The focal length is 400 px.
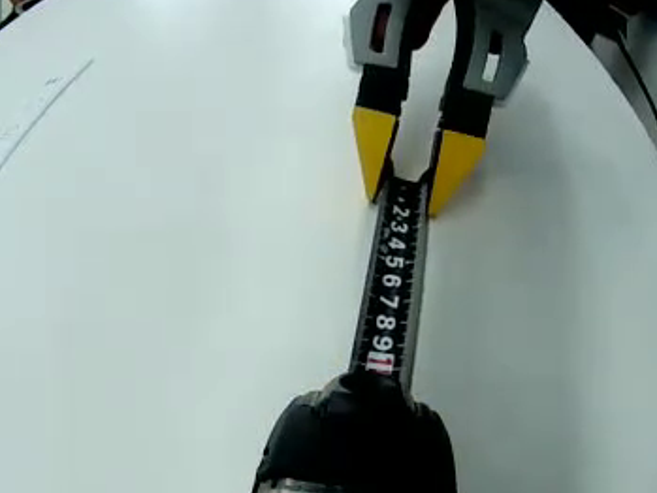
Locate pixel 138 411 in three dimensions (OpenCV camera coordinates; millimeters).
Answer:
(-87, 69, 152)

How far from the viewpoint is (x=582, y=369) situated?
0.158 metres

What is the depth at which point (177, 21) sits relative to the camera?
405mm

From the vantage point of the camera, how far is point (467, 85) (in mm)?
176

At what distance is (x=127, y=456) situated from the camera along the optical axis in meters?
0.140

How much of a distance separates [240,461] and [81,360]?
0.323 feet

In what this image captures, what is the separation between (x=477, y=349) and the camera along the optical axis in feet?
0.544

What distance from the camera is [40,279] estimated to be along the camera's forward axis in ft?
0.645

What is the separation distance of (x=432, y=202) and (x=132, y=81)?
0.293 m

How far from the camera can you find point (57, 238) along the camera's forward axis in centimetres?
21.4

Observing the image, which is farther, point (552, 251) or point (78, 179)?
point (78, 179)

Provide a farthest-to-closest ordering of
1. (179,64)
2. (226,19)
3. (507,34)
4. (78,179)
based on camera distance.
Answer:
(226,19), (179,64), (78,179), (507,34)

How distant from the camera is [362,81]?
0.613ft

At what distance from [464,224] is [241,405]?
0.474 feet

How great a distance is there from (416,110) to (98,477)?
0.288 meters

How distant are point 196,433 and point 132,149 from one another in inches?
7.96

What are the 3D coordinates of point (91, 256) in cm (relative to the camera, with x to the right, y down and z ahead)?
(-13.7, -0.1, 20.3)

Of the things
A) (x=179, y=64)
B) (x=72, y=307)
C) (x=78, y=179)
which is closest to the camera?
(x=72, y=307)

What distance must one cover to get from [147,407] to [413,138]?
0.705 ft

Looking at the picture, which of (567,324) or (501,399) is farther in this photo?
(567,324)

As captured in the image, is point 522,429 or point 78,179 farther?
point 78,179

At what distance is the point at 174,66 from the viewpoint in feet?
1.066

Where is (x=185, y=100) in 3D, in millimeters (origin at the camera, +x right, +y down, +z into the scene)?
(-110, -119, 285)
